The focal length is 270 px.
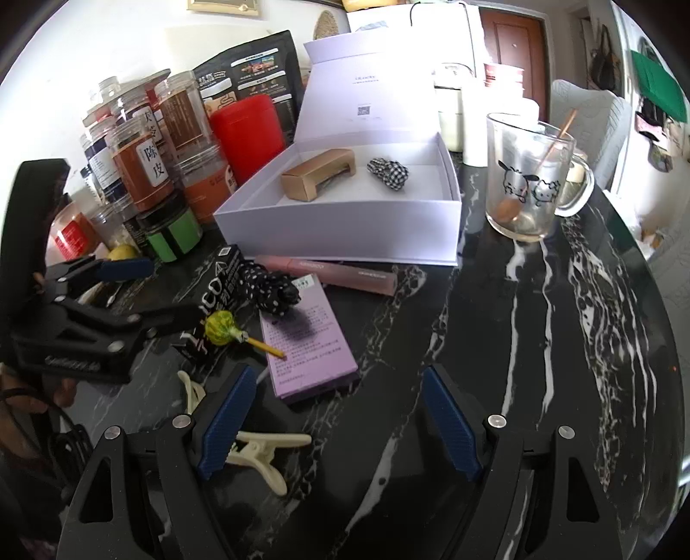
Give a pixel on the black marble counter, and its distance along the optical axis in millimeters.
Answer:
(539,328), 148 millimeters

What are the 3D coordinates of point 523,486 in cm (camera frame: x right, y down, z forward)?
(9.7, 10.2, 8.6)

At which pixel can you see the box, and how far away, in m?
(345,223), 0.204 m

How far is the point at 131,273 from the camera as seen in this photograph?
0.182 metres

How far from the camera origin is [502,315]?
0.163m

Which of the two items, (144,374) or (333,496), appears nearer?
(333,496)

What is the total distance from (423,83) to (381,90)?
70mm

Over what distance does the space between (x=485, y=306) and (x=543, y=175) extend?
0.391 ft

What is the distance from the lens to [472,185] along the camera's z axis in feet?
0.969

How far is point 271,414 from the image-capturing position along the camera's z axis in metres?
0.148

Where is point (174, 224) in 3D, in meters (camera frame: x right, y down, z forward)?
(-0.201, -0.085, 0.270)

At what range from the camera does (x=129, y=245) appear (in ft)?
0.947

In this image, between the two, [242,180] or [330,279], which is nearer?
[330,279]

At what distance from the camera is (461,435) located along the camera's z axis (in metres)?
0.072

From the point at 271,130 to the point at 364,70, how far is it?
0.694 feet

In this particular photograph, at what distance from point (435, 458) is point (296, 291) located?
0.413ft

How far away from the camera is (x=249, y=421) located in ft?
0.481

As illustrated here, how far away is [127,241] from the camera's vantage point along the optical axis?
1.029 feet
